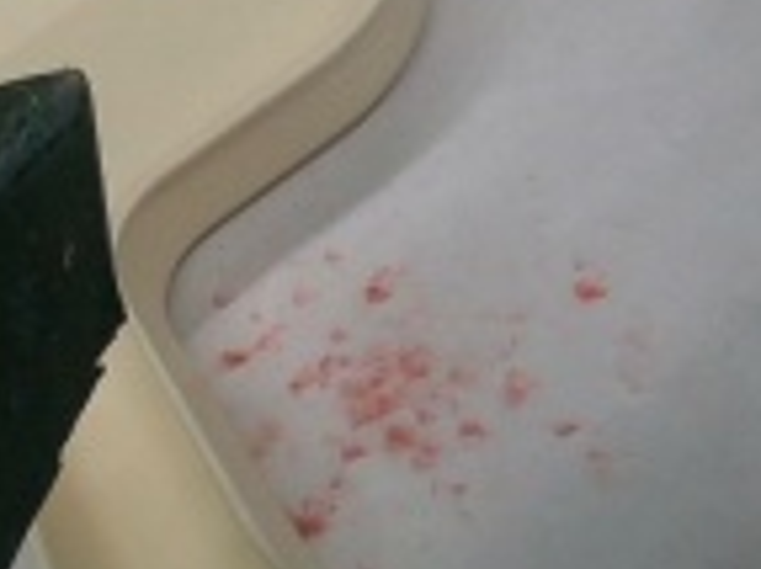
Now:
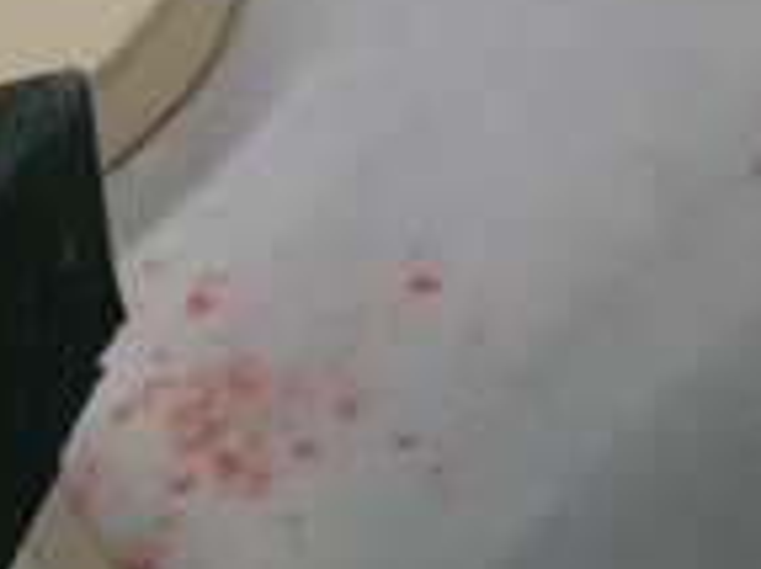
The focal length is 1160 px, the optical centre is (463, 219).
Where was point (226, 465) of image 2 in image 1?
[395, 437]
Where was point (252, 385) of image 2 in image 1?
[423, 368]
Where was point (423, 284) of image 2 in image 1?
[587, 292]
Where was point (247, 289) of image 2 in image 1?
[422, 284]
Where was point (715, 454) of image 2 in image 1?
out of view
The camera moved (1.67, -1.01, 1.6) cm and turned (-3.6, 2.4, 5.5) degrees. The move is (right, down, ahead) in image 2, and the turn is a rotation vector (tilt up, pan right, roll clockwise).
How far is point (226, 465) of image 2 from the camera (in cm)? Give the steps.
Same point in image 1: (395, 437)
Lens distortion: small
Without the rotation = (395, 437) rotated by (3.6, -2.4, -5.5) degrees = (365, 371)
Disparity in x = 365 − 226 = 139 px
Pixels from centre = 365 − 463 = -98 px
Depth = (focal length × move right − pixels from centre × move ahead) / disparity = (1160 × 1.67 − (-98) × 1.6) / 139 = (1937.2 − (-156.8)) / 139 = 2094 / 139 = 15.1 cm
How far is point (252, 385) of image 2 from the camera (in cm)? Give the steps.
Same point in image 1: (423, 368)
Lens distortion: small
Without the rotation = (423, 368) rotated by (3.6, -2.4, -5.5) degrees = (386, 300)
Disparity in x = 386 − 252 = 134 px
Pixels from centre = 386 − 463 = -77 px
Depth = (focal length × move right − pixels from centre × move ahead) / disparity = (1160 × 1.67 − (-77) × 1.6) / 134 = (1937.2 − (-123.2)) / 134 = 2060.4 / 134 = 15.4 cm
